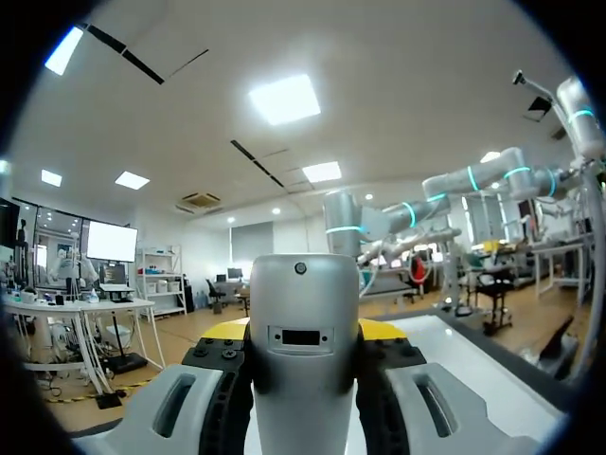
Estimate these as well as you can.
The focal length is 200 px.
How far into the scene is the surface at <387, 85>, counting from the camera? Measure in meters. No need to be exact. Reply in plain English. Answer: I'd estimate 1.5 m.
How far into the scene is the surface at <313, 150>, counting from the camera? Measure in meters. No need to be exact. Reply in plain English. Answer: I'd estimate 2.8 m.
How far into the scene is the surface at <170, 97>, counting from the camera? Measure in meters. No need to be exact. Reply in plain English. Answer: I'd estimate 1.3 m.
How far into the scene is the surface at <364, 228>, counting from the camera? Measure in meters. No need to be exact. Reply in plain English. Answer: I'd estimate 0.6 m.
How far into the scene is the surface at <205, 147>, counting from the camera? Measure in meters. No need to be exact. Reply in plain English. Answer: I'd estimate 2.3 m.
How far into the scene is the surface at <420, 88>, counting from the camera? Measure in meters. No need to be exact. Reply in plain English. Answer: I'd estimate 1.5 m.
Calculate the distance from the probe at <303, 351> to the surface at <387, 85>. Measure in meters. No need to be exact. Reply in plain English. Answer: Somewhere around 2.3 m.
